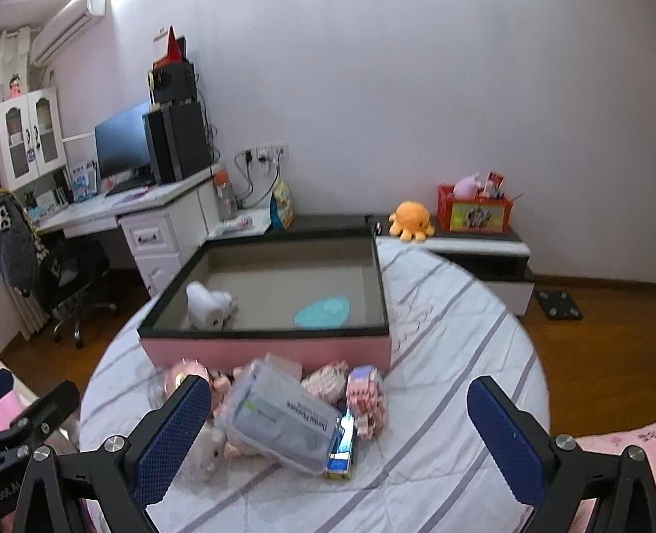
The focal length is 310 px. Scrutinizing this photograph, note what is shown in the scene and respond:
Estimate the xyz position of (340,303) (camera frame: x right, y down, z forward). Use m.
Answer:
(0.014, 0.040, 0.332)

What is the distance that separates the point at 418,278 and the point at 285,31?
1392 millimetres

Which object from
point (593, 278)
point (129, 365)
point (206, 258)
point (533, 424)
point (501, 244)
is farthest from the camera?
point (593, 278)

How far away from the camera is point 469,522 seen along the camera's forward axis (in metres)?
0.14

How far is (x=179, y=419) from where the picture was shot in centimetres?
7.9

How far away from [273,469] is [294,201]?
146.3 centimetres

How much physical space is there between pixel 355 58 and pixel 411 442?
1.47m

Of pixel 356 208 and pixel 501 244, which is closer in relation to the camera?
pixel 501 244

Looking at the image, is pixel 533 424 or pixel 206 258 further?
pixel 206 258

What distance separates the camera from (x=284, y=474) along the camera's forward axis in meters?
0.20

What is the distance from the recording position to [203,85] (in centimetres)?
130.9

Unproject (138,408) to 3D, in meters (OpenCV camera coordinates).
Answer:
(-0.208, 0.148, 0.259)

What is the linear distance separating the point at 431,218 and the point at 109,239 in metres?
2.25

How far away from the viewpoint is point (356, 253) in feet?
1.60

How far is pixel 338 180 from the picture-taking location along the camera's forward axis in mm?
1485

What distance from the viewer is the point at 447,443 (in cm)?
21.1

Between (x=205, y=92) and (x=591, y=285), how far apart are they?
8.434ft

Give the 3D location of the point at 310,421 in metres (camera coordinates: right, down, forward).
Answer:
(-0.014, 0.116, 0.209)

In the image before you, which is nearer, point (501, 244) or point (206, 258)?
point (206, 258)

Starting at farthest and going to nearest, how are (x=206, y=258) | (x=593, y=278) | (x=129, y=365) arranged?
1. (x=593, y=278)
2. (x=206, y=258)
3. (x=129, y=365)

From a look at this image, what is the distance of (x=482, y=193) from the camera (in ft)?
4.20

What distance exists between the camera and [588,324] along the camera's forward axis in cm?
118.4

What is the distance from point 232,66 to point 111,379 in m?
1.51
